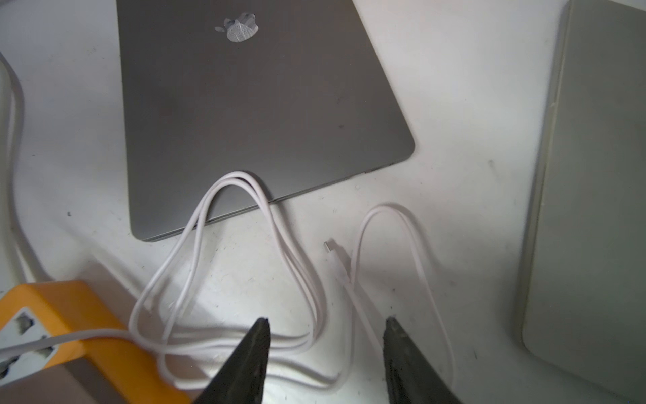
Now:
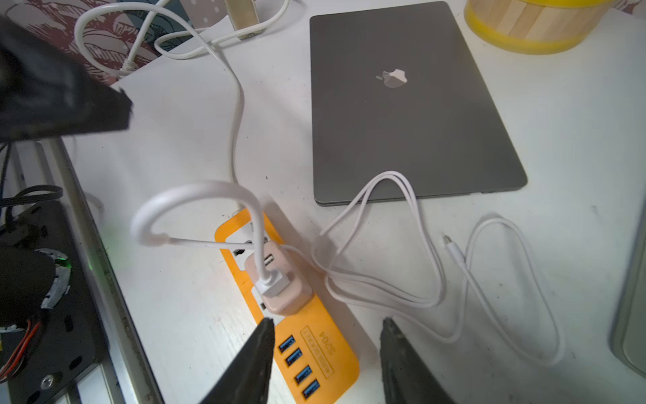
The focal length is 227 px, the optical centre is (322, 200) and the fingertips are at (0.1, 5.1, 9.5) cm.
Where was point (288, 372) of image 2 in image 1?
out of view
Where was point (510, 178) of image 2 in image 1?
[394, 148]
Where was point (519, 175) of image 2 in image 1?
[405, 141]
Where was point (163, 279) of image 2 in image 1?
out of view
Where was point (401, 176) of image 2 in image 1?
[248, 176]
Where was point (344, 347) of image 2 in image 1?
out of view
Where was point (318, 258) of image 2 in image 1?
[144, 330]
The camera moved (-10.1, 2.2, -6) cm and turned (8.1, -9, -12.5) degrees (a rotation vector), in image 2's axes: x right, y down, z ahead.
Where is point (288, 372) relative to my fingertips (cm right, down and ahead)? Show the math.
Same point in image 1: out of view, so can't triangulate
Estimated depth: about 16.0 cm
Right of the camera: about -2.4 cm
Down from the camera: about 11.3 cm
Offset = (right, down, depth) - fingertips = (-2.4, 11.3, 16.0) - (0.1, 5.1, 9.5) = (-2.5, 6.2, 6.5) cm
Is that point where the fingertips would close? no
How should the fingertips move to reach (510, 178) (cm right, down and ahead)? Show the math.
Same point in image 1: (394, 148)
Lens distortion: small
Without the rotation = (394, 148) rotated by (-8.1, 9, 12.5) degrees = (440, 200)
Parallax in x = 440 - 510 = -70 px
Pixels from centre = 440 - 322 = 118 px
Depth = (focal length * move right - pixels from centre * move ahead) / parallax = (227 * (-10.1) - 118 * (-6)) / (-70) = (-2292.7 - (-708)) / (-70) = -1584.7 / (-70) = 22.6 cm
Right of the camera: about 18.8 cm
Down from the camera: about -2.0 cm
Offset = (right, down, depth) - fingertips = (18.8, -2.0, 22.6) - (0.1, 5.1, 9.5) = (18.7, -7.1, 13.1) cm
Is that point where the fingertips would close? no
